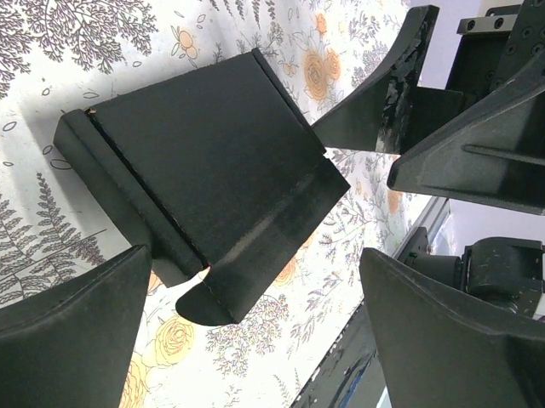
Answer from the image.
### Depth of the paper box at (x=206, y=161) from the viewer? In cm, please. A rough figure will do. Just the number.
17

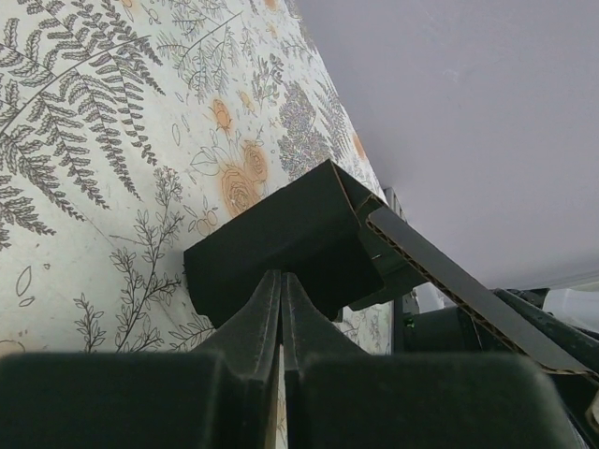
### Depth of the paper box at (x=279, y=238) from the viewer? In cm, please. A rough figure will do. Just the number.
15

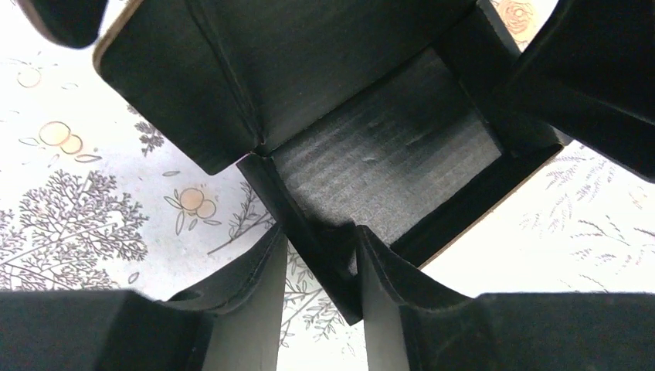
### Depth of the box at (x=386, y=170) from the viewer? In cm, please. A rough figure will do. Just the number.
16

